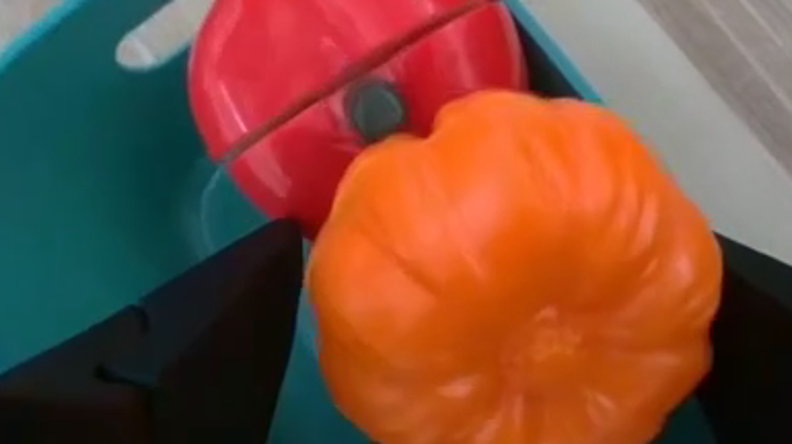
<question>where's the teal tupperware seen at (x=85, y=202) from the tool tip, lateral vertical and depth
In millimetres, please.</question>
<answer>left 74 / up 1 / forward 17</answer>
